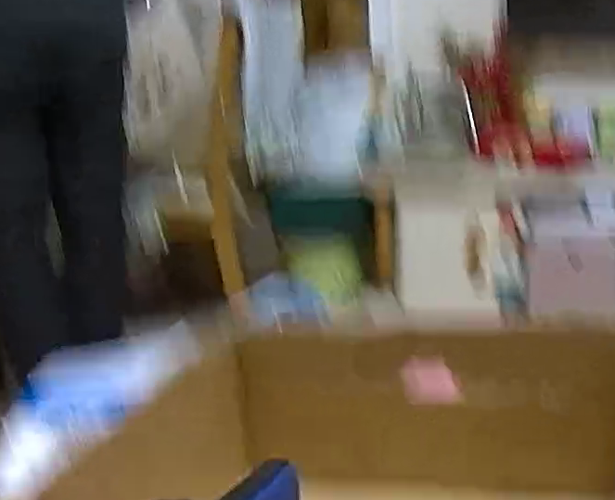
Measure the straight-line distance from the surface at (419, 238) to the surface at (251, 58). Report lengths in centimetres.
54.3 centimetres
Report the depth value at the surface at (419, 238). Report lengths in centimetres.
149.2 centimetres or so.
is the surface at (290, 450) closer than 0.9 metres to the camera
yep
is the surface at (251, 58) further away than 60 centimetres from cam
yep
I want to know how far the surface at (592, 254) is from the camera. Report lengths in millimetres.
I'd say 1294 millimetres.
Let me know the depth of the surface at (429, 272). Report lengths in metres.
Roughly 1.503 metres.
